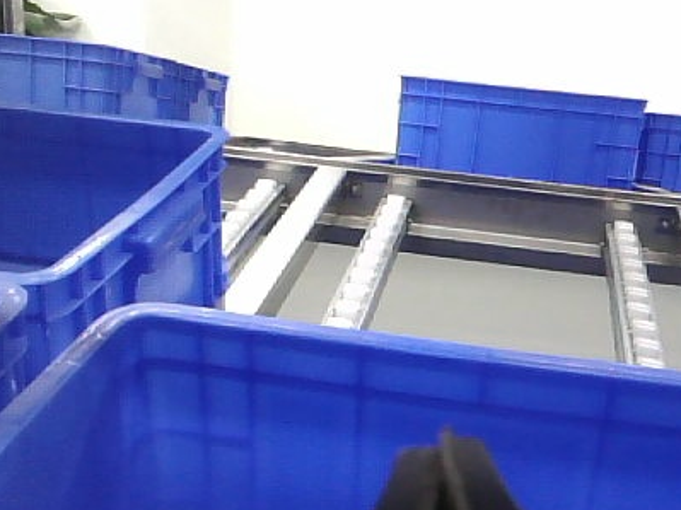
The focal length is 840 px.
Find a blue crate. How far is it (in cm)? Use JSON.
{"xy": [461, 127], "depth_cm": 149.3}
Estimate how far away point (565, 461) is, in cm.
48.2
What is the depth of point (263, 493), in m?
0.52
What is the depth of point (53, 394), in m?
0.41
